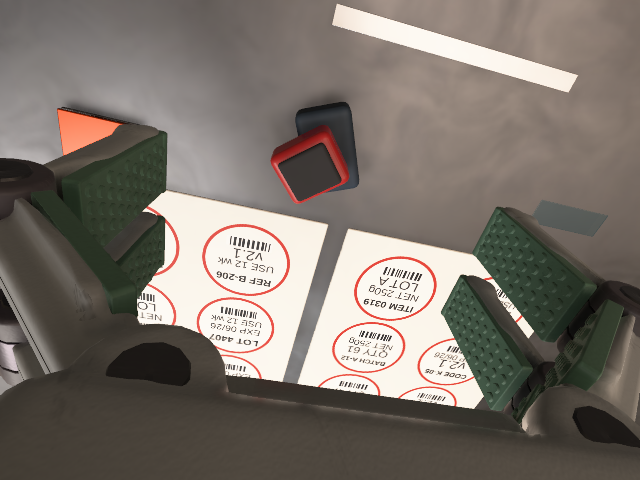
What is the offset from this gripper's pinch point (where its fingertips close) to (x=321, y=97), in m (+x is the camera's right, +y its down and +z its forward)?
(0.000, -0.115, 0.159)

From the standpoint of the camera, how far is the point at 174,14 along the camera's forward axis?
0.258m

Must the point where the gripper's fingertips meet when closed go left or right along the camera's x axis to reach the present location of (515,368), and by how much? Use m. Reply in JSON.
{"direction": "right", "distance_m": 0.055}

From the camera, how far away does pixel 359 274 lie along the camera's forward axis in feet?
1.244

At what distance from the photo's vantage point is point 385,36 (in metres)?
0.265

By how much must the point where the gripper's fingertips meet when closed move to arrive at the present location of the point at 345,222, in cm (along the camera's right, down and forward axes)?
(2.4, -1.6, 22.0)

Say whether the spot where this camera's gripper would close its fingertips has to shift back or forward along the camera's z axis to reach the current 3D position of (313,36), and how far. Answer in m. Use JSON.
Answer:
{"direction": "forward", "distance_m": 0.137}

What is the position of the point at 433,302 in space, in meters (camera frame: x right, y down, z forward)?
(0.129, 0.071, 0.401)

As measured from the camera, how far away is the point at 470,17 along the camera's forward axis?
261 mm

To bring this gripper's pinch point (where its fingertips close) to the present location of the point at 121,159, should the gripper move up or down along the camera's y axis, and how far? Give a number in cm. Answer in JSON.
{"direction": "up", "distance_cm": 1.8}

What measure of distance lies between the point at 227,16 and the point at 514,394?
29.0 centimetres

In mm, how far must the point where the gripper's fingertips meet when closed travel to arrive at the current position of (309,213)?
216

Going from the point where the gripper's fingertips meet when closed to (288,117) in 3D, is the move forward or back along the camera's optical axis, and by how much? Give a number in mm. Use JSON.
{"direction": "forward", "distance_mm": 167}

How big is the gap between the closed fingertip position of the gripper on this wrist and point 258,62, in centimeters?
20.6

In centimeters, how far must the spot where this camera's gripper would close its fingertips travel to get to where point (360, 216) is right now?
22.1

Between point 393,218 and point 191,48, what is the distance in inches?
8.90

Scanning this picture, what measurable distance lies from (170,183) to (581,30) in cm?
35.8

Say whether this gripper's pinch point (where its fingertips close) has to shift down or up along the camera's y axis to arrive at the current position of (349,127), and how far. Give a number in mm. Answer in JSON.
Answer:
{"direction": "up", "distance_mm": 87}

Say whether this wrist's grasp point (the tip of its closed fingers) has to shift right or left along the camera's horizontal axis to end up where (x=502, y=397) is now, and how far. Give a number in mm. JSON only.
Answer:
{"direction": "right", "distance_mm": 53}

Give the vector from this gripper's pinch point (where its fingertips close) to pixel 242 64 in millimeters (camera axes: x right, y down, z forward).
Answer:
(-62, -136, 146)
